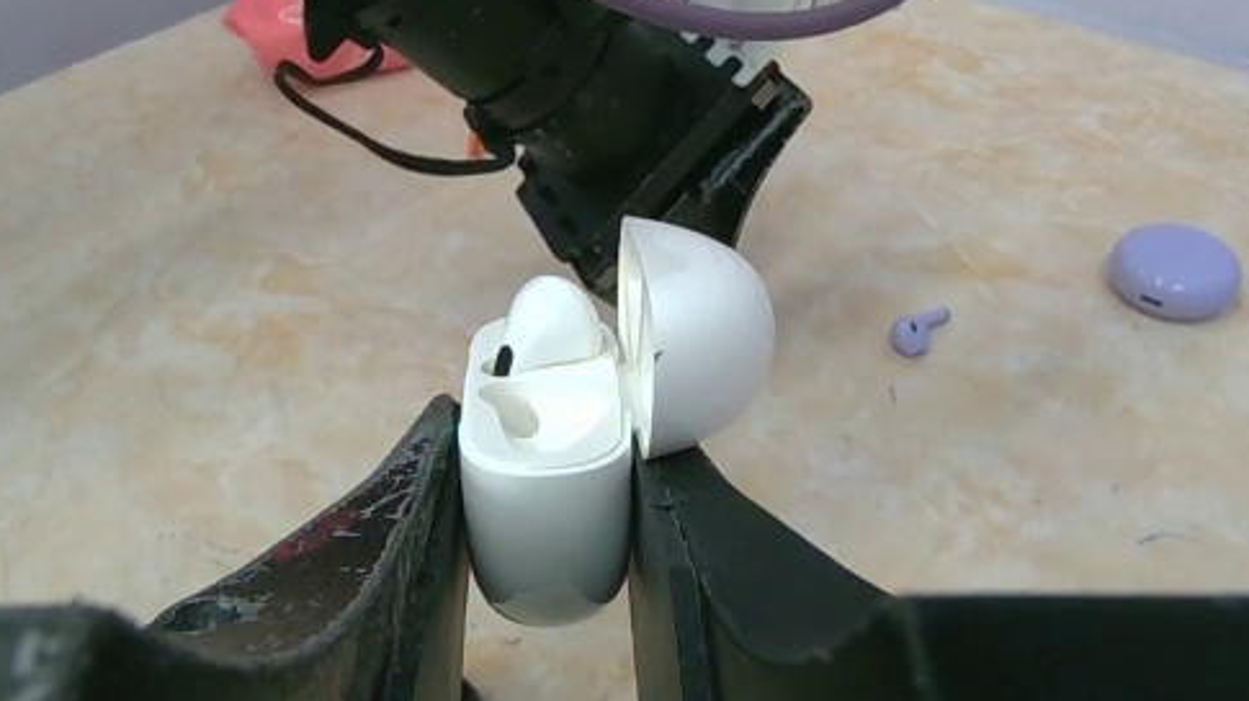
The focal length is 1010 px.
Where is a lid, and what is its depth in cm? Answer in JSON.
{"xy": [694, 305], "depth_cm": 11.2}
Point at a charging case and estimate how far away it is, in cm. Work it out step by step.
Position in the image: (591, 395)
Edges: (475, 566), (705, 237)
Span in the image = sqrt((705 - 475)^2 + (566 - 237)^2) = 401 px
True span: about 4.7 cm
Depth = focal length * true span / span in the image = 1010 * 4.7 / 401 = 11.8 cm
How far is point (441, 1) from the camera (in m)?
0.280
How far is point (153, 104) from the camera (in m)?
0.632
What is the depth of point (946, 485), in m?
0.359
